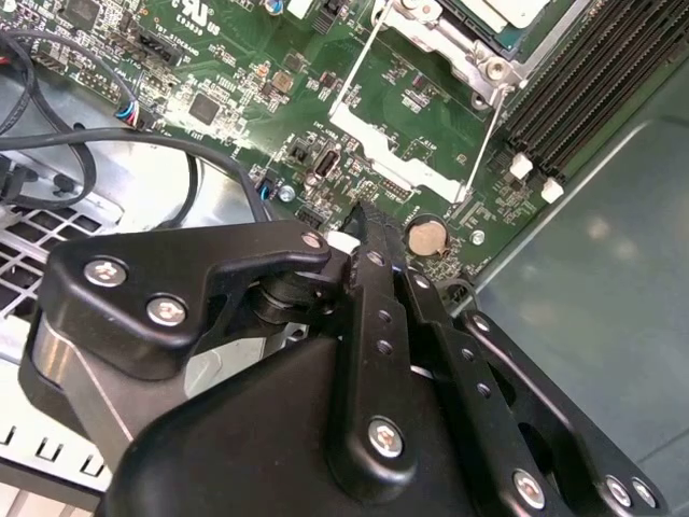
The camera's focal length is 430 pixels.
Is the spot at [463, 477] at less than 53 mm from the camera? (yes/no) no
What distance separates the spot at [150, 85] from the camera? around 186 mm
Using depth, how far is the spot at [156, 153] from the spot at [268, 309]? around 145 mm
